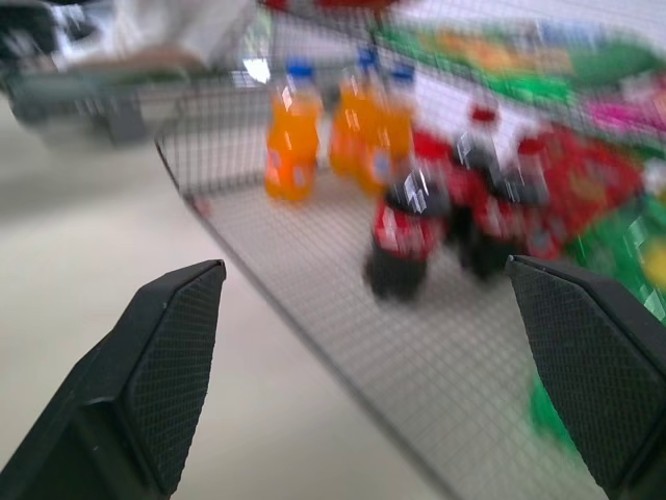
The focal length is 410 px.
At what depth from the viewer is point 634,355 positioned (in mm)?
61

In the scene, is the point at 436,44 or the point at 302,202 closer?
the point at 436,44

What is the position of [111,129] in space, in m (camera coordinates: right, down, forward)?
(-0.283, -0.156, 0.532)

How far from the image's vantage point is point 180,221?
44.1 centimetres

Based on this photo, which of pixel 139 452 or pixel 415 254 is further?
pixel 415 254

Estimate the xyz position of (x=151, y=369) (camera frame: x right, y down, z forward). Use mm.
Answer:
(-27, 18, 62)

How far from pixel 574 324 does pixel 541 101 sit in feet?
0.60

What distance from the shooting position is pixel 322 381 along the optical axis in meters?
0.32

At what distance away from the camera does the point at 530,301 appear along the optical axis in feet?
0.30

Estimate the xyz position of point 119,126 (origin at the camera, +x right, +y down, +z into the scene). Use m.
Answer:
(-0.276, -0.161, 0.536)

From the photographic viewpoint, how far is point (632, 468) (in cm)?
6.3

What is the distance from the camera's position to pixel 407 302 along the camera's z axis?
1.329 ft

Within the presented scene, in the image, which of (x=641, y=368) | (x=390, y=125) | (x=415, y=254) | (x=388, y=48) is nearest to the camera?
(x=641, y=368)

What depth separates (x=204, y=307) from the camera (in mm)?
87

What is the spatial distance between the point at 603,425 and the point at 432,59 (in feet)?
0.78

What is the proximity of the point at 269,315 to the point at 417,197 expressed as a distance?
0.531ft

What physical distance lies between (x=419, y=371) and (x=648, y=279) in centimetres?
17.5

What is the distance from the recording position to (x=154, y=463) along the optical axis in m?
0.06

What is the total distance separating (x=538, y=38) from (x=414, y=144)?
0.429 feet

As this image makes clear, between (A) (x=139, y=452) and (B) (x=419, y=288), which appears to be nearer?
(A) (x=139, y=452)

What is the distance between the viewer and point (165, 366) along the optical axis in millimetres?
67

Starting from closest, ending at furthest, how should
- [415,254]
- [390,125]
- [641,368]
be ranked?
1. [641,368]
2. [415,254]
3. [390,125]

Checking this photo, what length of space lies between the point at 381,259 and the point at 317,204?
0.17m
